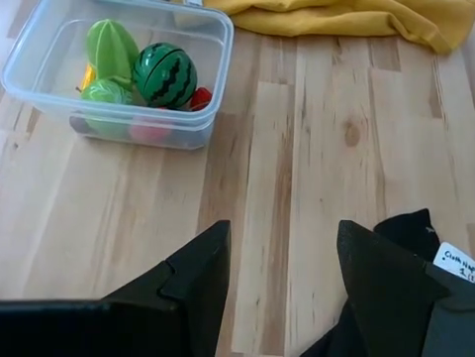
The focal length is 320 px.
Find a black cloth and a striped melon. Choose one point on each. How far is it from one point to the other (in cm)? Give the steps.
Black cloth: at (408, 233), depth: about 30.9 cm
Striped melon: at (164, 73), depth: about 29.4 cm
Difference across the image: about 27.5 cm
Depth difference = 30.9 - 29.4 = 1.5 cm
Total distance = sqrt(difference across the image^2 + depth difference^2) = sqrt(27.5^2 + 1.5^2) = 27.5 cm
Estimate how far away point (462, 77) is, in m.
0.402
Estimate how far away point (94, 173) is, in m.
0.309
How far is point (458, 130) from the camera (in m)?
0.370
